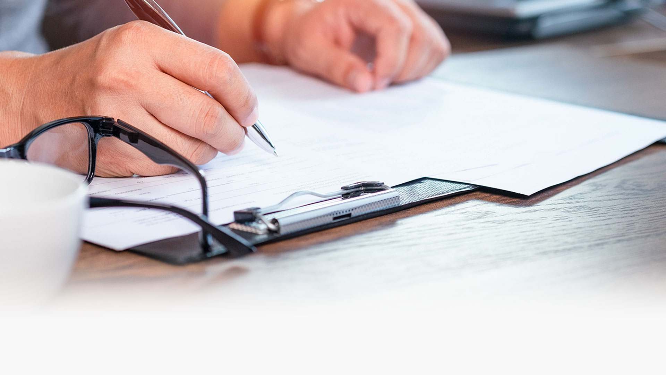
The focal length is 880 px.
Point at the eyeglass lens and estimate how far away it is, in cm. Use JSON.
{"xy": [63, 148], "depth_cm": 53.2}
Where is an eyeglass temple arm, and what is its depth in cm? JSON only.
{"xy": [210, 229], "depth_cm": 46.6}
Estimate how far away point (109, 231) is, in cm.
49.4
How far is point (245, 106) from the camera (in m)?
0.584
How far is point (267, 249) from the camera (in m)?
0.486
